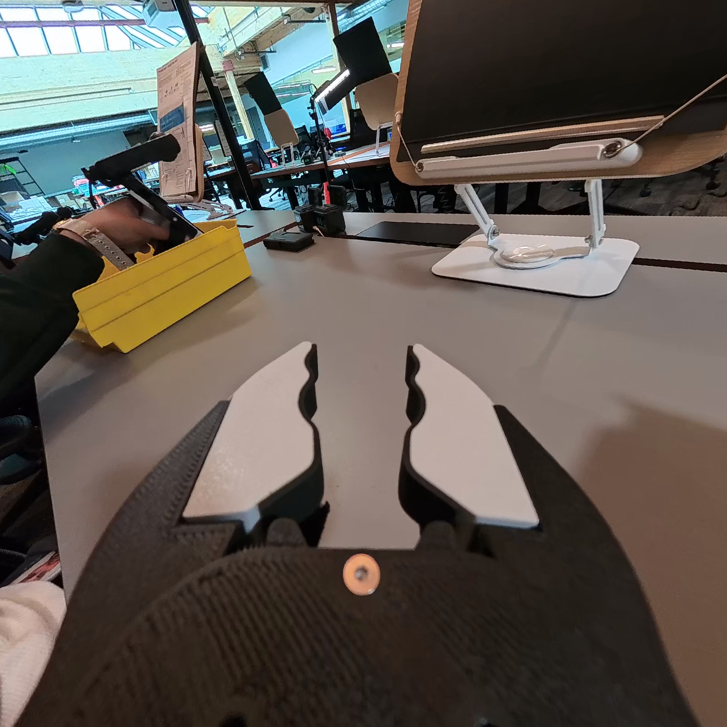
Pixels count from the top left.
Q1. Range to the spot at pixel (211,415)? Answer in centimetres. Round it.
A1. That's 9 centimeters.

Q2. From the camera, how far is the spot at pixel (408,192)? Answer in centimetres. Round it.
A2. It's about 205 centimeters away.

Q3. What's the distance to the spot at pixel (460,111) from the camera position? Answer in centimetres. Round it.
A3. I'd estimate 32 centimeters.

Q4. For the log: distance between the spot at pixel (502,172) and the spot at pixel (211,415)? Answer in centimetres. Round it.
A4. Roughly 35 centimeters in a straight line.

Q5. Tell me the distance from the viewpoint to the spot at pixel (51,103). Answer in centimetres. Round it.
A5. I'd say 465 centimeters.

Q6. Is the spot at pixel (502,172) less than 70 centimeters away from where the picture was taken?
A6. yes

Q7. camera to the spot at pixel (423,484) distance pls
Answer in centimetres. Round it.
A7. It's 7 centimeters away.

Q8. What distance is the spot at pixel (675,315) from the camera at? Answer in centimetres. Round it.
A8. It's 28 centimeters away.

